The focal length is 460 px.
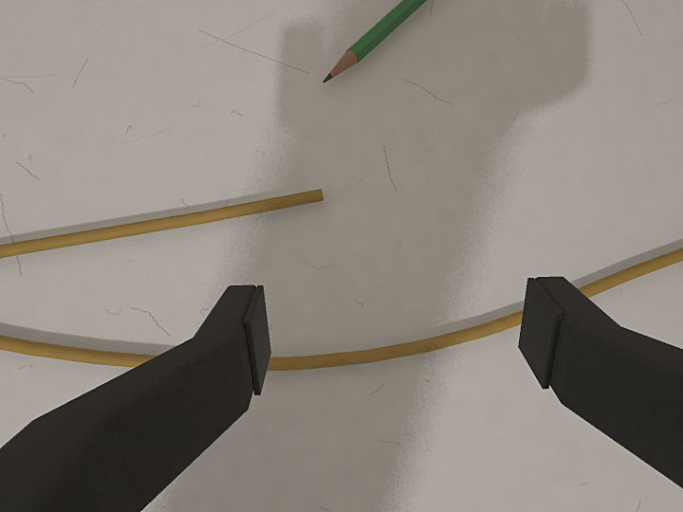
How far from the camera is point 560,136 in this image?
22.0cm

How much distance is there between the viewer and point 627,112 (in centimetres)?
22.5

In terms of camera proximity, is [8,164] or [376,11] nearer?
[8,164]

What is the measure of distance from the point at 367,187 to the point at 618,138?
0.125 metres

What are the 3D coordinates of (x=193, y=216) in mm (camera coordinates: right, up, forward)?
(-63, 17, 196)

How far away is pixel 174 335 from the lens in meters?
0.192

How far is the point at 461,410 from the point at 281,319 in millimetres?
86

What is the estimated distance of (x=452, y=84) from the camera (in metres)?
0.222

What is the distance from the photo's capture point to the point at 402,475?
188 mm

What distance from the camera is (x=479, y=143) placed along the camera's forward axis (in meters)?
0.217

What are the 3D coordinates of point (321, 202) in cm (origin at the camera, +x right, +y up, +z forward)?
(-0.9, 2.4, 20.7)

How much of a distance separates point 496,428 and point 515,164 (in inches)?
4.69

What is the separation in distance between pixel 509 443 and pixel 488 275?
2.81 inches

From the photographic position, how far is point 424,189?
21.1 centimetres

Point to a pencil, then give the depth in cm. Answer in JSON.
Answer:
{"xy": [375, 35], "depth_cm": 21.5}

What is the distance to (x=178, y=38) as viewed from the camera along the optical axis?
0.216 metres

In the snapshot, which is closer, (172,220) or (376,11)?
(172,220)
